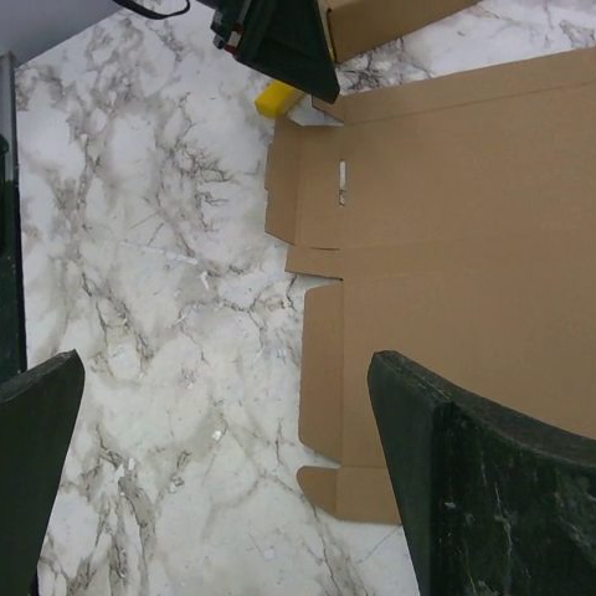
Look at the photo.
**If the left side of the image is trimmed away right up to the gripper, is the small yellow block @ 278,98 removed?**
No

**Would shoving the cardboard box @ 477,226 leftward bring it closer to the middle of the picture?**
Yes

